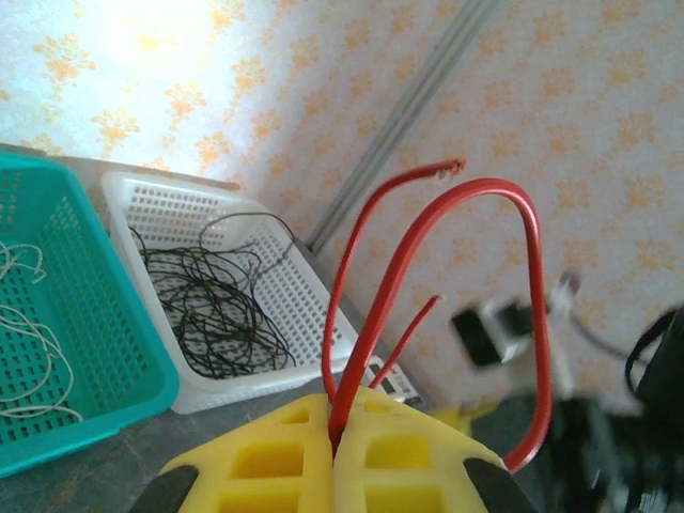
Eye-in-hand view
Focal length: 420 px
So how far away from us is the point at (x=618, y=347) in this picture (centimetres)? 62.6
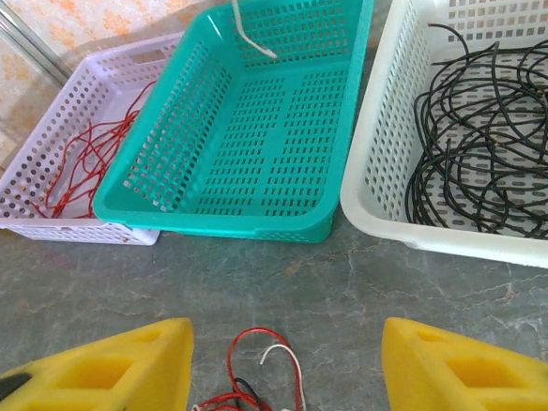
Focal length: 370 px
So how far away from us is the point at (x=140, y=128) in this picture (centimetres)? 43.0
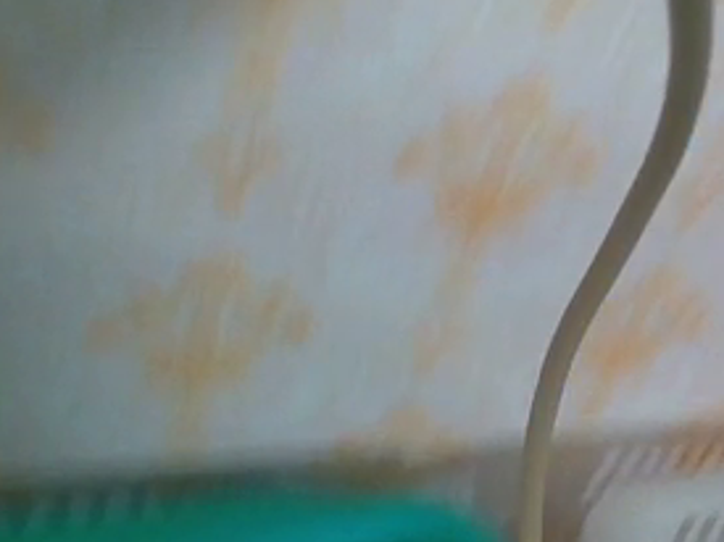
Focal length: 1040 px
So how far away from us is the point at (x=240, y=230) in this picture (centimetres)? 27.4
